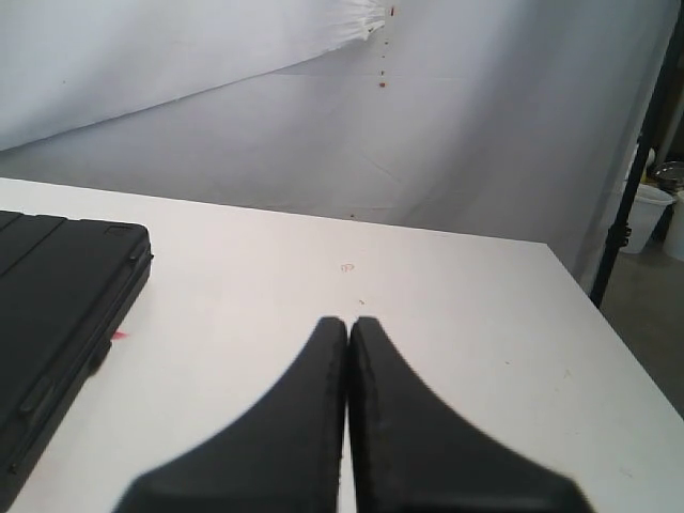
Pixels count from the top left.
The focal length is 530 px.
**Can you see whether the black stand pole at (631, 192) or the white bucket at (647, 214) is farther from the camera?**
The white bucket

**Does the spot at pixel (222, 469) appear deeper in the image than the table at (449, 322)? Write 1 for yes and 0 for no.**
0

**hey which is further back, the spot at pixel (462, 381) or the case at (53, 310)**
The spot at pixel (462, 381)

